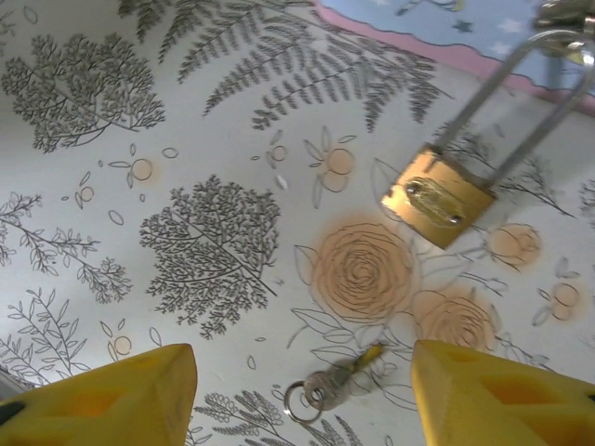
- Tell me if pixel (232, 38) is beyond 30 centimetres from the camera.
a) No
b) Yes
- a)
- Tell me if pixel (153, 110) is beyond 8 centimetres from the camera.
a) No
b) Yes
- b)
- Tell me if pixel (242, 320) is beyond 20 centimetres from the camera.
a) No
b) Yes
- a)
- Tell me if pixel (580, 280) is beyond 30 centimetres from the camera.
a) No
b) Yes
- a)
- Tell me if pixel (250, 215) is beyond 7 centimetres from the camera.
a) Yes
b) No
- a)
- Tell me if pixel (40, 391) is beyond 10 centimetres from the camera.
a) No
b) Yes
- a)
